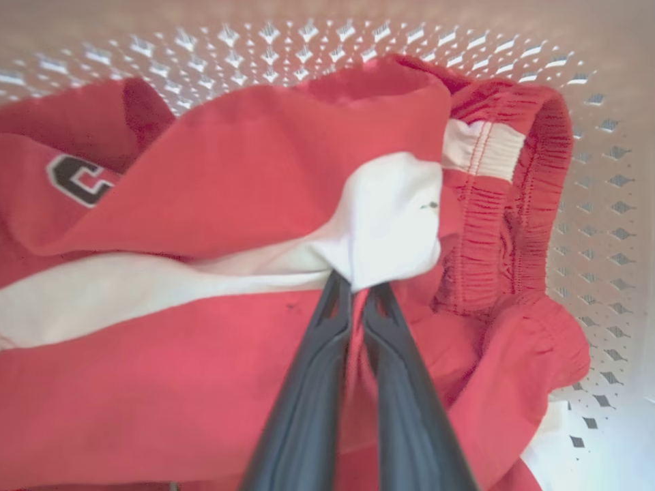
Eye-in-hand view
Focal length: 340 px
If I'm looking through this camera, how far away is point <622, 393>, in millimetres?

Depth: 146 millimetres.

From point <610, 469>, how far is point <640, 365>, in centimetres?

Roughly 5.3 centimetres.

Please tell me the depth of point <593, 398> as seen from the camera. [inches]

Maybe 6.3 inches.

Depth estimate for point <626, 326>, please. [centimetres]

14.2 centimetres.

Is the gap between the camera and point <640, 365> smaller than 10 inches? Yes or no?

yes

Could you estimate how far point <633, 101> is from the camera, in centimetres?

I'd estimate 10.7 centimetres.

